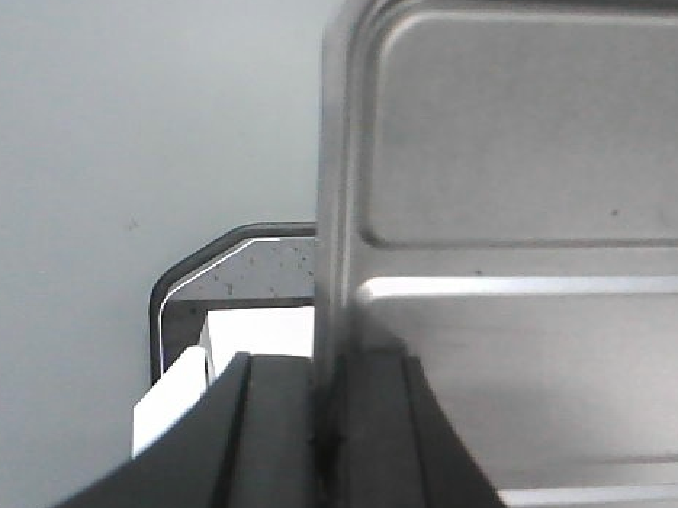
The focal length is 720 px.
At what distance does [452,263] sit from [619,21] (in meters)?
0.048

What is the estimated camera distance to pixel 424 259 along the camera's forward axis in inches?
5.07

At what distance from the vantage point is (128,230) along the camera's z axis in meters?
0.966

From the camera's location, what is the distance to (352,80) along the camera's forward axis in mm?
114

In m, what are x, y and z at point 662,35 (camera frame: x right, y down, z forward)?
(0.053, -0.036, 0.121)

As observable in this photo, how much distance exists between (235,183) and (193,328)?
0.269 meters

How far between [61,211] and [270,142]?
0.295 meters

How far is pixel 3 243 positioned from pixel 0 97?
189 mm

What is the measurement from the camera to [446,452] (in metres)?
0.093

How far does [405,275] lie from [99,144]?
2.903ft

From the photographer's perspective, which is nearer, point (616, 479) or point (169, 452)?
point (169, 452)

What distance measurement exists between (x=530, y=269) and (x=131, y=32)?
88.6 centimetres

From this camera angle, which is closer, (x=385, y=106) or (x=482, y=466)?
(x=385, y=106)

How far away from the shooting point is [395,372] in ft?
0.373

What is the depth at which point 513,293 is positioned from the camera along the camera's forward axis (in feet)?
0.438

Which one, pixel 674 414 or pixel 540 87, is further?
pixel 674 414

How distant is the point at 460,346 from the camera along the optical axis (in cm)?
13.4

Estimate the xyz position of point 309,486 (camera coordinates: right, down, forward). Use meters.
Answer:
(-0.004, 0.030, 0.092)

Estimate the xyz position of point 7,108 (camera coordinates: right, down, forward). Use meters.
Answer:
(-0.427, -0.188, 0.911)

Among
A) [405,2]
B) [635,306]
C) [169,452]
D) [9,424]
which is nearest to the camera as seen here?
[169,452]

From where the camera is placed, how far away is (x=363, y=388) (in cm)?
10.8

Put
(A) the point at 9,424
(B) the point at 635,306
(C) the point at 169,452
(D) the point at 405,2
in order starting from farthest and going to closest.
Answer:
(A) the point at 9,424, (B) the point at 635,306, (D) the point at 405,2, (C) the point at 169,452

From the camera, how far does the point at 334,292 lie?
0.123m
